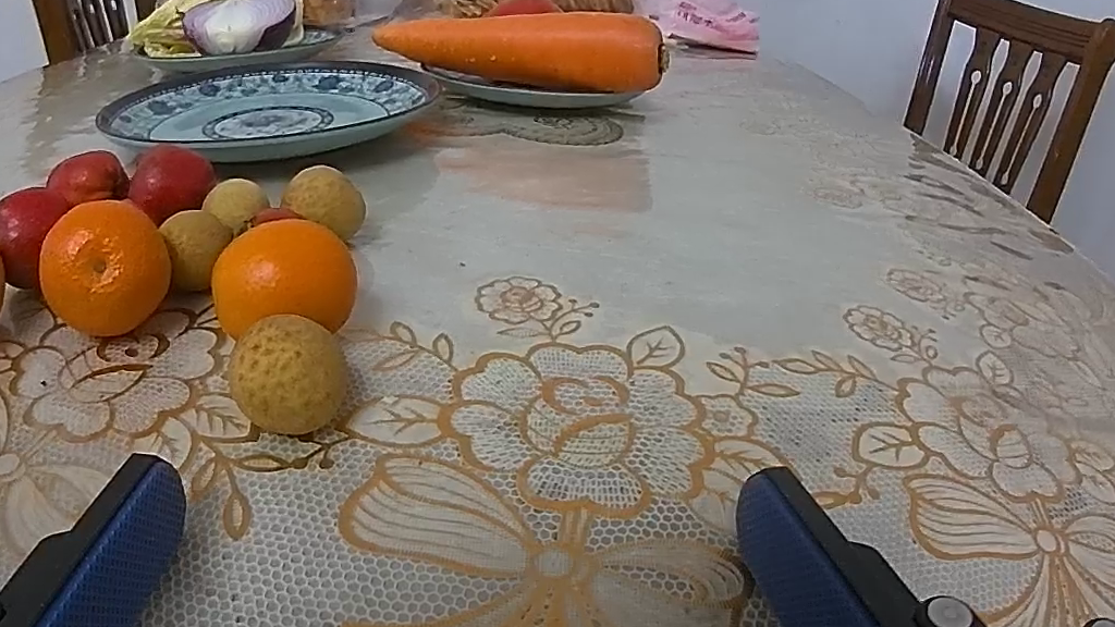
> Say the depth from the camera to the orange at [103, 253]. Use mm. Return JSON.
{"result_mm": 146}
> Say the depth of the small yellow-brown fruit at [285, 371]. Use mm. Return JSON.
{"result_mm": 125}
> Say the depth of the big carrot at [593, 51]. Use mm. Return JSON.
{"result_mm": 337}
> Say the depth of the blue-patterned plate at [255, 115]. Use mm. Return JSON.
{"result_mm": 338}
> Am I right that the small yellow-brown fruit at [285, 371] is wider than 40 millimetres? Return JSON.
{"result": false}
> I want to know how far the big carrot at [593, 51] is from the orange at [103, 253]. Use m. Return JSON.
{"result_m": 0.272}
